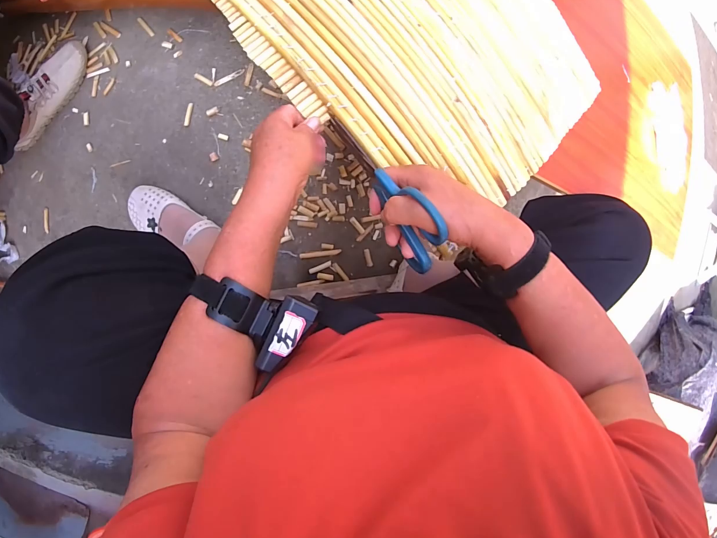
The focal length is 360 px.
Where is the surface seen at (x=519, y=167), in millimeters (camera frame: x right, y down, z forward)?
(205, -120, 404)

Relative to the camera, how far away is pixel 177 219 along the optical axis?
1.691 ft

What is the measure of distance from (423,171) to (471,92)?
5.78 inches

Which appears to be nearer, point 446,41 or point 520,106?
point 446,41

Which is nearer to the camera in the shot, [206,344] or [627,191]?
[206,344]

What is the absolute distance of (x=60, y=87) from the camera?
390 millimetres

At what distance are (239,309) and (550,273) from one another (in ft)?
0.857

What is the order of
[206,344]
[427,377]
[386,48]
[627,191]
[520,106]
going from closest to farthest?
[427,377]
[206,344]
[386,48]
[520,106]
[627,191]

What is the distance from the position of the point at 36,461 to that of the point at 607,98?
1.169 meters

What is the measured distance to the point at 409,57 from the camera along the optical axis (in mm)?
337

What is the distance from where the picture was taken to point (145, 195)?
506 mm

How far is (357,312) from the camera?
35.0 centimetres

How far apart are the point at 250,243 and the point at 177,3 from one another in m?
0.530

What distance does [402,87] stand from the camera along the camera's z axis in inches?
13.53

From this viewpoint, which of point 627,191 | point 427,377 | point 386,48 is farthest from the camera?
point 627,191

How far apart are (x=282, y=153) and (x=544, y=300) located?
0.845ft

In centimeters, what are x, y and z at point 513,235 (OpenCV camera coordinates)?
(13.0, -2.5, 28.0)

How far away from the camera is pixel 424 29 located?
328 mm

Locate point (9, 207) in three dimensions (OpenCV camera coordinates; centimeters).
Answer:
(-68.0, -9.6, 44.4)

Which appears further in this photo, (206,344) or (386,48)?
(386,48)

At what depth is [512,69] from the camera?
37.2 centimetres

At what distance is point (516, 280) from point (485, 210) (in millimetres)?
67

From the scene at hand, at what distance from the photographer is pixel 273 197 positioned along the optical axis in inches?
11.09
